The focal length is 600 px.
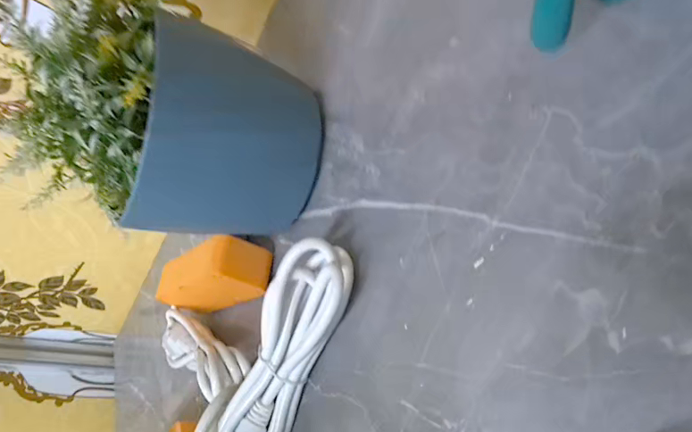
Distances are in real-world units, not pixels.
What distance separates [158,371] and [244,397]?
33.0cm

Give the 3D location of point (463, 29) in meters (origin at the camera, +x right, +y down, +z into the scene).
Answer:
(0.058, -0.084, 0.329)

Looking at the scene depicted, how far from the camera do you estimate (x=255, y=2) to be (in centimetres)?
58.2

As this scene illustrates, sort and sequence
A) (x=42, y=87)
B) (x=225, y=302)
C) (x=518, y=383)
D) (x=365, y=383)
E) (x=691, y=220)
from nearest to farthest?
(x=691, y=220) < (x=518, y=383) < (x=365, y=383) < (x=42, y=87) < (x=225, y=302)

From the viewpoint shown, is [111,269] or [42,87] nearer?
[42,87]

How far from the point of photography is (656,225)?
217 mm

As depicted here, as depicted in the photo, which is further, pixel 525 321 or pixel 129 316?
pixel 129 316

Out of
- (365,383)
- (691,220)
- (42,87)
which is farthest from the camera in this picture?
(42,87)

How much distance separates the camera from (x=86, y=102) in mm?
363

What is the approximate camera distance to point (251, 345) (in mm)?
477

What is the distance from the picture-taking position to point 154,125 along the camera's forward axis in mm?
356

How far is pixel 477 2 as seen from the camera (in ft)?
1.07

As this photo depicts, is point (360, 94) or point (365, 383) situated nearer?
point (365, 383)

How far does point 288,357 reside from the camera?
371 mm

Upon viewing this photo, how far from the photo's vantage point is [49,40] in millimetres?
361

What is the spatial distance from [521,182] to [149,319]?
1.949ft

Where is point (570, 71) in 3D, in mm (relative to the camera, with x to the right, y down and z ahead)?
(90, -52, 265)

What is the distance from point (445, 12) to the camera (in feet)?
1.14

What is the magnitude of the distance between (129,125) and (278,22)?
0.21 metres

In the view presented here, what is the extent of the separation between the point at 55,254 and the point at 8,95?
0.787 ft

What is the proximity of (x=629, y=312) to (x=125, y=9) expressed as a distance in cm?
32.0

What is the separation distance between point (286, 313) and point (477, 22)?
0.18 meters

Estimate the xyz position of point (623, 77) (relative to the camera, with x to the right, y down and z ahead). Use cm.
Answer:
(10.3, -4.5, 24.3)
